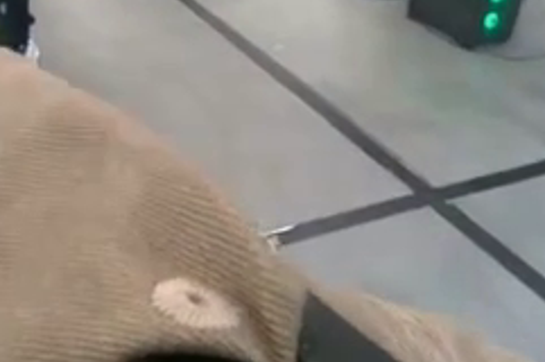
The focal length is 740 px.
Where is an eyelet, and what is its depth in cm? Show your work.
Location: (182, 306)
Edge pixels: (155, 285), (238, 327)
Apparent size = sqrt((238 - 155)**2 + (327 - 285)**2) = 93 px
Real size ~ 1.1 cm
Distance from the camera = focal length * real size / apparent size = 740 * 1.1 / 93 = 8.8 cm
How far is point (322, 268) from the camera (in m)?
2.182
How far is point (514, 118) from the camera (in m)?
2.873
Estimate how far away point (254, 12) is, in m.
3.887
